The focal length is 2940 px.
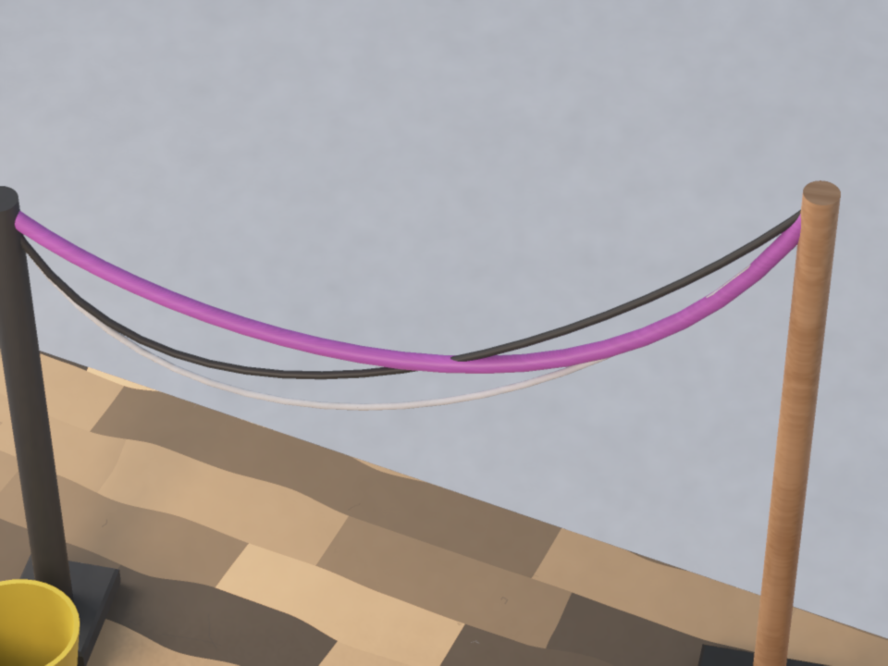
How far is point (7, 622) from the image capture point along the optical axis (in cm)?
168.1

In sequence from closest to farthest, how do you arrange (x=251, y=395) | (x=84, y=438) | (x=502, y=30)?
(x=251, y=395)
(x=84, y=438)
(x=502, y=30)

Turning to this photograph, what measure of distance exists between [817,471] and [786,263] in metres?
0.306

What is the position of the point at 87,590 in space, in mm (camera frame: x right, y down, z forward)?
(-213, 154, 1754)

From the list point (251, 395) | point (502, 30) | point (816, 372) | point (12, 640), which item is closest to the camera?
point (816, 372)

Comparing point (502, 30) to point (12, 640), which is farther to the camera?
point (502, 30)

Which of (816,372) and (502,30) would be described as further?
(502,30)

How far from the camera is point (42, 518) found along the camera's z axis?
1682 millimetres

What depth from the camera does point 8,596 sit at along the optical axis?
1.670 meters

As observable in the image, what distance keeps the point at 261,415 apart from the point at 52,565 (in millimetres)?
1243

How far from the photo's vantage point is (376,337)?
3.033 metres

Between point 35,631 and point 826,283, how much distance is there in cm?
52.8

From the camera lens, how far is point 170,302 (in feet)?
5.077

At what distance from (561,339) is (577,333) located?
0.060 ft

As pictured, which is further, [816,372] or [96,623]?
[96,623]

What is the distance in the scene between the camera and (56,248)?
153.9cm

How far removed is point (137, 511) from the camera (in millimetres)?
1821

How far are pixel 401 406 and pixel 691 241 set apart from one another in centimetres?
160.6

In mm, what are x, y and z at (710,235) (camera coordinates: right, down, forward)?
(286, -105, 3146)

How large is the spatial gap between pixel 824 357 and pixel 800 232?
1.608 m

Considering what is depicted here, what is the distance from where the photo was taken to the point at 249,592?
177.2 cm

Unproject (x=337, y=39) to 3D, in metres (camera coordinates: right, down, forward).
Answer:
(-0.124, -0.340, 3.398)

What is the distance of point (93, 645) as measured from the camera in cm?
173.8
